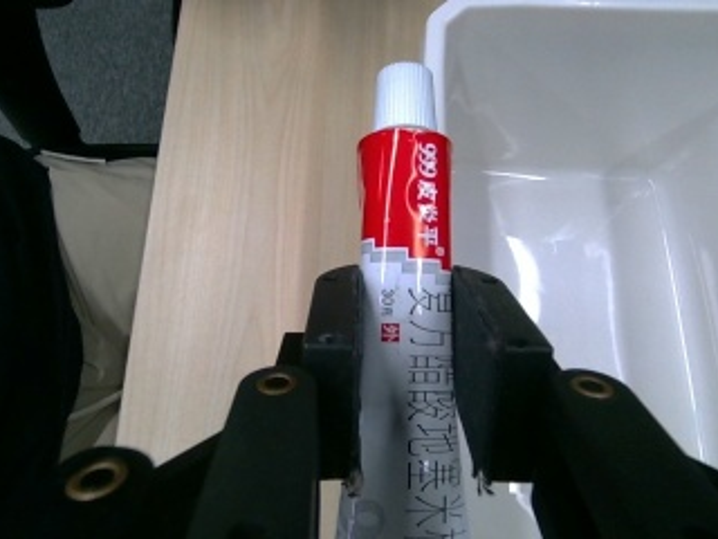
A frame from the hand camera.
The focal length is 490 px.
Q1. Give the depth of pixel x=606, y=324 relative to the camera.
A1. About 28.5 cm.

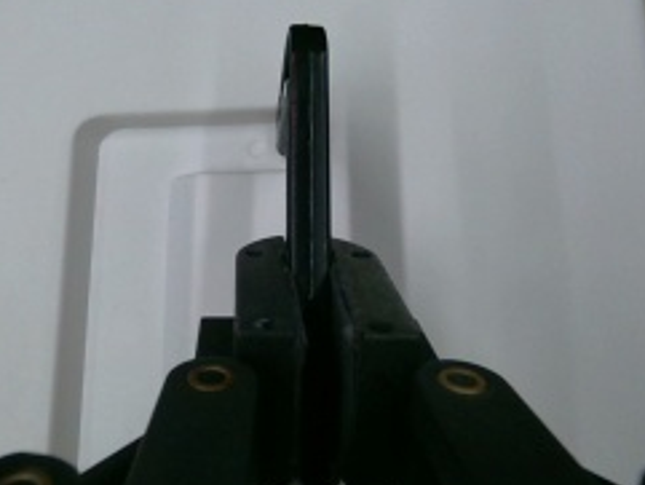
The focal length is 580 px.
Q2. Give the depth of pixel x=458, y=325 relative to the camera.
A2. About 13.5 cm.

